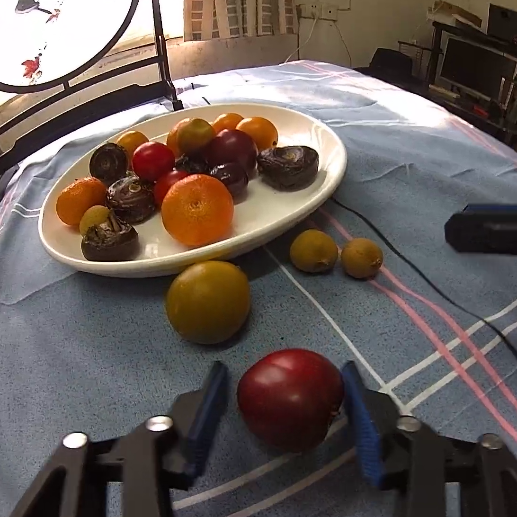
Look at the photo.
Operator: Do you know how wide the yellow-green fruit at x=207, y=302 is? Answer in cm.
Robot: Around 4.0 cm
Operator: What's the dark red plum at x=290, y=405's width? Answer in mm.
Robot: Around 36 mm
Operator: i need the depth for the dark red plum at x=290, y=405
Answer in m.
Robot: Around 0.093 m
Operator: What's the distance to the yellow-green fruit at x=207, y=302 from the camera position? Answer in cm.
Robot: Around 12.1 cm
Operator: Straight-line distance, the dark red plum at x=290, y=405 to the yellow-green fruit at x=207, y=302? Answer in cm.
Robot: Around 5.6 cm
